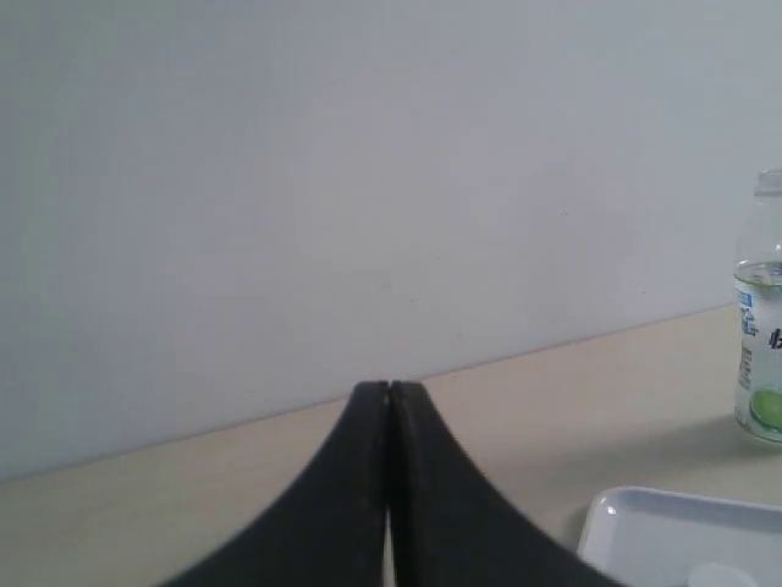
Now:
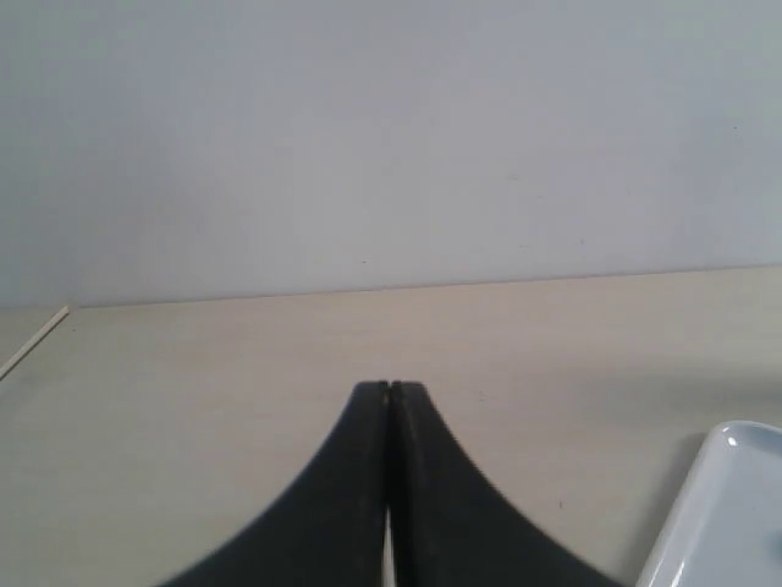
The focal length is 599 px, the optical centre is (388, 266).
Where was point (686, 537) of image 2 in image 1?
out of view
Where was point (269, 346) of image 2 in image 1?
[158, 500]
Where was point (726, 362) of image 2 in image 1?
[599, 431]
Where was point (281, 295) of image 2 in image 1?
[170, 439]
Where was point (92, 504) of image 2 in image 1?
out of view
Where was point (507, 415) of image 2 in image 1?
hidden
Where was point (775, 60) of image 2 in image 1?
[586, 158]
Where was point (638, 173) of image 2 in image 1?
[495, 266]
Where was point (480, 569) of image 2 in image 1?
on the gripper
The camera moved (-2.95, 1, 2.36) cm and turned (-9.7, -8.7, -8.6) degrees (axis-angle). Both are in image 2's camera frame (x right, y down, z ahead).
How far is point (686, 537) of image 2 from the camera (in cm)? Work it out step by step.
Same point in image 1: out of view, so can't triangulate
Estimated depth ≈ 35.6 cm
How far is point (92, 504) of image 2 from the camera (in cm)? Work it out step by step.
Same point in image 1: out of view, so can't triangulate
Estimated depth ≈ 41.3 cm
